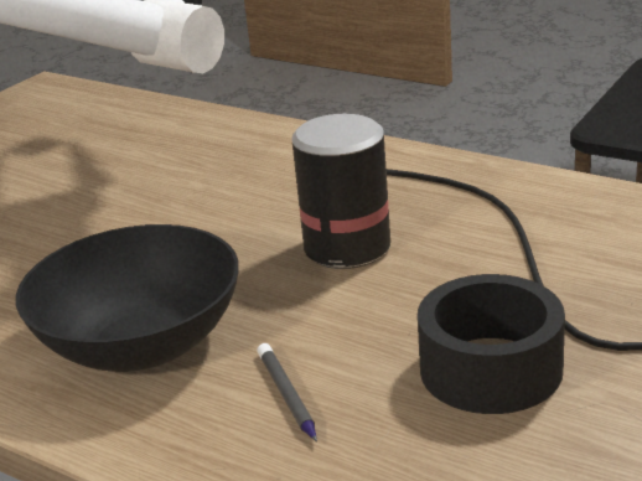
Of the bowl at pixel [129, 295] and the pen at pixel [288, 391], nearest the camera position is the pen.
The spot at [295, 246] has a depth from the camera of 939 mm.
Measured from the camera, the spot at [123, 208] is 1030 mm away.
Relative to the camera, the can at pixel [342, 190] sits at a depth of 858 mm.
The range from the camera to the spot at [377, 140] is 857 mm.
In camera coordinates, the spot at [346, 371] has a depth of 776 mm.
